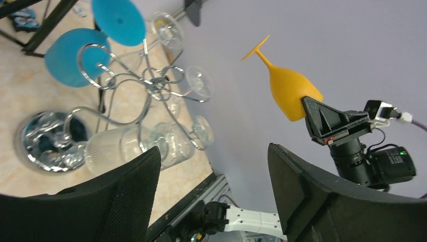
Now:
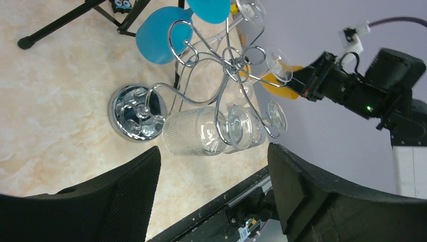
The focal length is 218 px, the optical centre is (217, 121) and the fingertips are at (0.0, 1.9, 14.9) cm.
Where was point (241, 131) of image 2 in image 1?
[166, 148]
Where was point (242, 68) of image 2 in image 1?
[164, 87]
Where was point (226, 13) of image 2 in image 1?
[142, 35]
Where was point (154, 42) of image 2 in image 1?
[68, 64]
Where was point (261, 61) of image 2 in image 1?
[180, 79]
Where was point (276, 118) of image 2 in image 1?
[202, 131]
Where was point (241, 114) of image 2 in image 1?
[166, 131]
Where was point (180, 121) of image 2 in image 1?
[103, 141]
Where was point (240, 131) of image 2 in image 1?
[165, 148]
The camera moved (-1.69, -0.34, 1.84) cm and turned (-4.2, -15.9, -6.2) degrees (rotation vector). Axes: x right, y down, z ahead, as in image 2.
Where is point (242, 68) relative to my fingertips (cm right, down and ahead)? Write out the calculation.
Match in image 1: (164, 87)
Lens distortion: small, but the point shifts too little to triangulate reliably
Depth ≈ 32.3 cm
Right of the camera ≈ 3.8 cm
Down from the camera ≈ -7.7 cm
Offset = (right, down, depth) − fingertips = (3.8, -7.7, 32.3) − (0.0, 1.9, 14.9) = (3.8, -9.6, 17.4) cm
Would closing now pinch that exact spot? no
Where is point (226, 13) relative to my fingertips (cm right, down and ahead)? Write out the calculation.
Match in image 1: (142, 35)
Lens distortion: small
Corrected for the turn = (142, 35) rotated by (4.2, 15.9, 6.2) degrees = (214, 16)
Shift in x = 214 − 226 = -12 px
Pixels from centre = 214 − 217 = -3 px
Depth = (focal length × move right − pixels from centre × move ahead) ÷ shift = (218 × (-1.69) − (-3) × 1.84) ÷ (-12) = (-368.42 − (-5.52)) ÷ (-12) = -362.9 ÷ (-12) = 30.2 cm
Right of the camera = (x − centre x) × depth ÷ focal length = (226 − 217) × 30.2 ÷ 218 = 1.2 cm
Down from the camera = (y − centre y) × depth ÷ focal length = (13 − 121) × 30.2 ÷ 218 = -15.0 cm
Offset = (right, down, depth) − fingertips = (1.2, -15.0, 30.2) − (0.0, 1.9, 14.9) = (1.2, -16.9, 15.3) cm
Would closing now pinch that exact spot? no
